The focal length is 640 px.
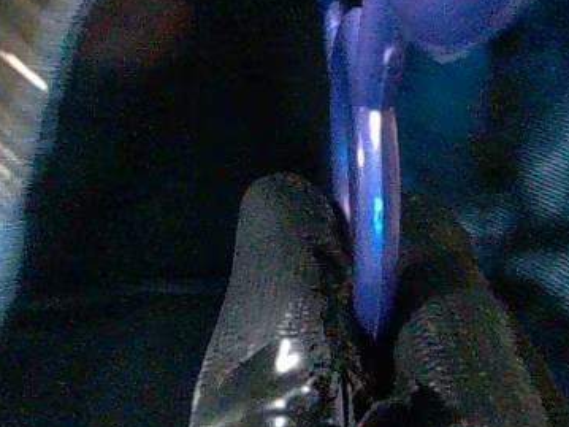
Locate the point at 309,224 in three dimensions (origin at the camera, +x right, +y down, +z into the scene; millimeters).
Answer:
(3, 1, 73)

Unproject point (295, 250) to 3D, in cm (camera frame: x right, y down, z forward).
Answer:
(0.1, 0.4, 6.8)

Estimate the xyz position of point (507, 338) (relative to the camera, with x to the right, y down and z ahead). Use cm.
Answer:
(2.2, 1.2, 6.4)

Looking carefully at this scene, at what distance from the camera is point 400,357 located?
65 mm

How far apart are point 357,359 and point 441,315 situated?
0.034ft

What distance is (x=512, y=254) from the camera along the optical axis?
0.412 feet

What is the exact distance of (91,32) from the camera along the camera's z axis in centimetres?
10.4

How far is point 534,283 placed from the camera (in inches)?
4.75

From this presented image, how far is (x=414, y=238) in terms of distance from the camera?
75mm

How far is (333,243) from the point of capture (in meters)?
0.071

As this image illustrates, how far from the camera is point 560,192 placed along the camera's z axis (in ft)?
0.381

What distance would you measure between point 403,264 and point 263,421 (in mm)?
25

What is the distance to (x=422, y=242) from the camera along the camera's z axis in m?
0.074

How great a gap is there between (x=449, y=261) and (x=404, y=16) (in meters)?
0.028

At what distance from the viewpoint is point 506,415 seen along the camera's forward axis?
0.188ft
